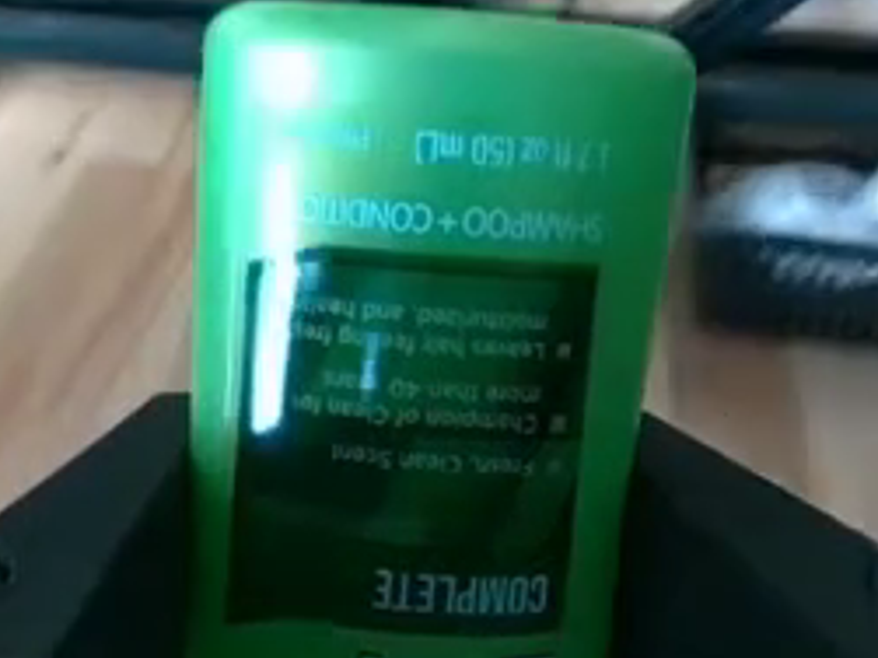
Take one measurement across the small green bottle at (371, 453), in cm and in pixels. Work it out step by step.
Physical span ≈ 3.4 cm
Endpoints: (190, 443), (626, 469)
Span in pixels = √((626 - 190)² + (469 - 443)²) = 437 px
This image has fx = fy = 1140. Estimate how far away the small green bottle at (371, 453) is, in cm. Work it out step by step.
Distance = focal length · physical span / span in pixels = 1140 · 3.4 / 437 = 8.9 cm
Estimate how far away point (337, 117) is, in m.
0.084
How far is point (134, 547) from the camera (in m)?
0.077
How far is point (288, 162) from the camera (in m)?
0.086
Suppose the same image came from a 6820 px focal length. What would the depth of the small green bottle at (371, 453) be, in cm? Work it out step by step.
Distance = focal length · physical span / span in pixels = 6820 · 3.4 / 437 = 53.1 cm
